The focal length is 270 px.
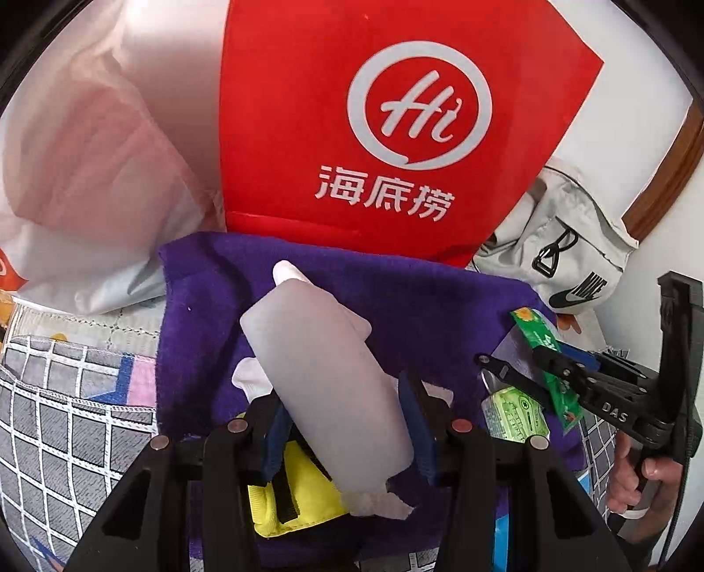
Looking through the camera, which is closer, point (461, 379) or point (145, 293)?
point (145, 293)

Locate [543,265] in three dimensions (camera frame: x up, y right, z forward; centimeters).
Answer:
(4.4, 21.5, 23.8)

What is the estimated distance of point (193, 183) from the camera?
0.163 meters

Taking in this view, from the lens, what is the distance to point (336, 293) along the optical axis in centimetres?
21.3

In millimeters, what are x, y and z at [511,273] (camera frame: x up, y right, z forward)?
(36, 181, 258)

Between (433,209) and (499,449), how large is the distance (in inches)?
6.45

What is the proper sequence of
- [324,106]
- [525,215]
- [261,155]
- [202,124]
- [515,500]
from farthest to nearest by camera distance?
[525,215]
[202,124]
[261,155]
[324,106]
[515,500]

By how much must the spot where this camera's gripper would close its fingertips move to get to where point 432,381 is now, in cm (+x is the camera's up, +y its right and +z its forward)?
(-2.5, 6.8, 7.1)

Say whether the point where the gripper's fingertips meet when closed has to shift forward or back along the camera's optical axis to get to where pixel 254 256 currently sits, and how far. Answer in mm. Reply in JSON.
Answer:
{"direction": "forward", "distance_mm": 56}

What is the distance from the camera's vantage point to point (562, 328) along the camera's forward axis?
1.004 feet

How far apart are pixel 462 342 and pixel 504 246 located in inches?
4.83

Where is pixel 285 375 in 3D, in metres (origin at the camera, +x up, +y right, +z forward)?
(-0.025, -0.022, 0.093)

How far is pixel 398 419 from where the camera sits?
102 millimetres

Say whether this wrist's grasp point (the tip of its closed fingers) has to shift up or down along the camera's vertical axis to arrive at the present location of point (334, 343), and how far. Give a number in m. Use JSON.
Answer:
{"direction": "up", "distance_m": 0.020}

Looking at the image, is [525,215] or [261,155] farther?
[525,215]

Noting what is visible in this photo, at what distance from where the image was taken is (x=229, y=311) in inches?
6.64

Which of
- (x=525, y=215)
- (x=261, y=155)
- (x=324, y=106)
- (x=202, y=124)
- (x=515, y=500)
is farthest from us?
(x=525, y=215)

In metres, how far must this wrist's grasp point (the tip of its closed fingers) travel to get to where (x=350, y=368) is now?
0.031

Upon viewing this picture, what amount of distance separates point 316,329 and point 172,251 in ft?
0.380

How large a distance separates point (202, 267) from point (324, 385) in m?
0.123

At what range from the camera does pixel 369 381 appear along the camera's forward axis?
0.338 feet

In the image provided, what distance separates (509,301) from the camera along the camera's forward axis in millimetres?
248

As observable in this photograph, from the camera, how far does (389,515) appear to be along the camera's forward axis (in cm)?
10.9

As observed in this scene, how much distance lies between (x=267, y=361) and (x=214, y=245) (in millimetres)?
120

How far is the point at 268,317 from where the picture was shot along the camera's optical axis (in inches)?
3.79

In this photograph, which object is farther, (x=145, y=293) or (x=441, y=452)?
(x=145, y=293)

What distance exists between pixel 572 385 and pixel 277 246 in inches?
9.92
